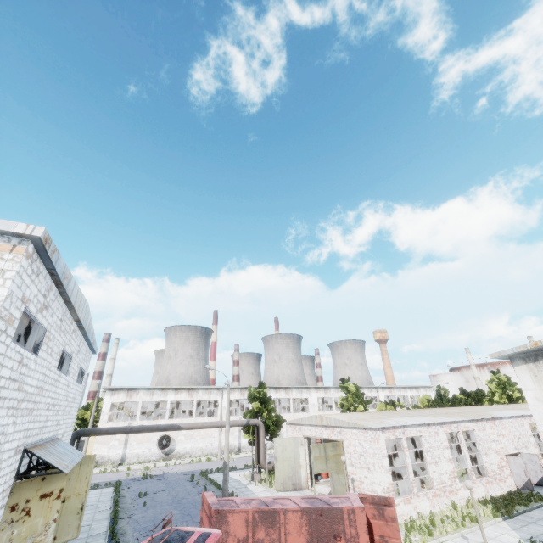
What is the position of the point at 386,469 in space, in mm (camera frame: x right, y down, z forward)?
(7331, 12633, 17312)

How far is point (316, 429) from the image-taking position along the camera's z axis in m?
23.6

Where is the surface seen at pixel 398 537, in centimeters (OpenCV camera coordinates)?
(474, 994, 1015)

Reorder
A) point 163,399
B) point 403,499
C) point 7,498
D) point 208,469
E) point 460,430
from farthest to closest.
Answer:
point 163,399 > point 208,469 > point 460,430 > point 403,499 > point 7,498

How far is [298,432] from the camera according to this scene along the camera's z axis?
85.1 feet

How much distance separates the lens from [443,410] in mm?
27828

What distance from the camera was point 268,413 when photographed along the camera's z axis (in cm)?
3077

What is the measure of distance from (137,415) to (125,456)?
198 inches

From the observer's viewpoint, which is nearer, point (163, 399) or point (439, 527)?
point (439, 527)

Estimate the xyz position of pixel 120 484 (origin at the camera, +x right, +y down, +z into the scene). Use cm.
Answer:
(-1506, 2134, 2716)

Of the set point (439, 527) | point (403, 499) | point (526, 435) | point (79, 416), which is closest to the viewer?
point (439, 527)

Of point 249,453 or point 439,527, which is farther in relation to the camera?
point 249,453

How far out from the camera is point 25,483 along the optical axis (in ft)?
34.4

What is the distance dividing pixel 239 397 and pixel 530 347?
44.8 m

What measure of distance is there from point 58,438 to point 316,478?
72.8 ft

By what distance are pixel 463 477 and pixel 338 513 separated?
17667 millimetres

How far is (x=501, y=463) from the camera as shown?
71.7ft

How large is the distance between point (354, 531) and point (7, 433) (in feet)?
39.5

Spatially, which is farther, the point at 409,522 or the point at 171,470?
the point at 171,470

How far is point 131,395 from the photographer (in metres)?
41.1

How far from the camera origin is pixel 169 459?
3978 centimetres

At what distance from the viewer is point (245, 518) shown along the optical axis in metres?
9.88

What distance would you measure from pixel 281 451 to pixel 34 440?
1898 cm
